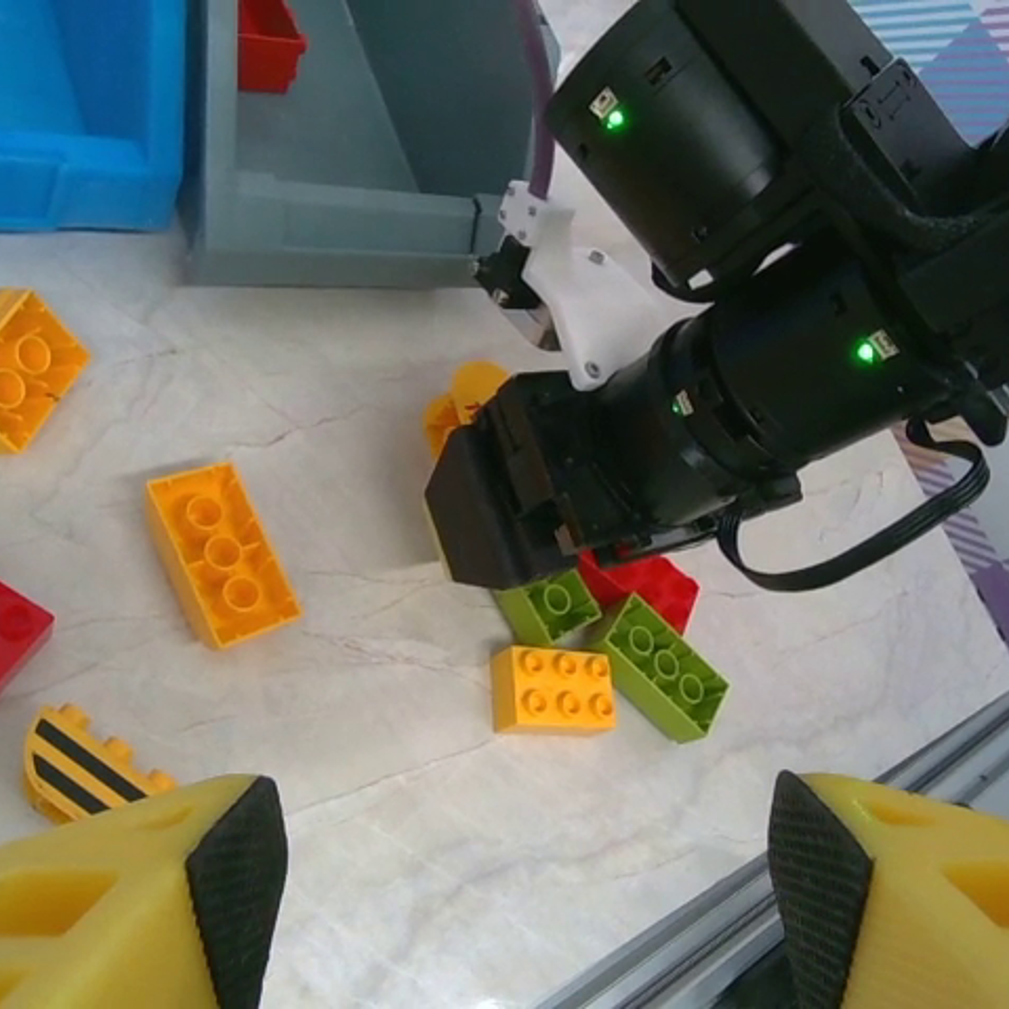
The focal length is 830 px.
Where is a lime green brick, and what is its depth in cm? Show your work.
Pixel: (543, 610)
Opposite edges: (511, 625), (586, 587)
Span in the image = √((586 - 511)² + (625 - 587)²) = 84 px
Real span ≈ 3.7 cm
Depth = focal length · real span / span in the image = 830 · 3.7 / 84 = 36.6 cm
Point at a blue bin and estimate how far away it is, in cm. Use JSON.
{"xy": [57, 89], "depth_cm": 35.1}
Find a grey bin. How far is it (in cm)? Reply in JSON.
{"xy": [421, 114], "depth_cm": 42.9}
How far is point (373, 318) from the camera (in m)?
0.391
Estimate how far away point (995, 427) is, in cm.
20.8
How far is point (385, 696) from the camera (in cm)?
31.6
